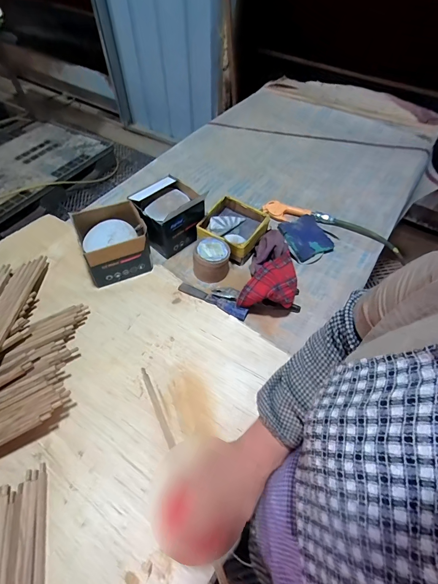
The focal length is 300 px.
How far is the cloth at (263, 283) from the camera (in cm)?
64.2
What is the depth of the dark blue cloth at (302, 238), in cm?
76.0
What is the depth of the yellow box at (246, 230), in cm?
74.1
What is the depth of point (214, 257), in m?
0.65
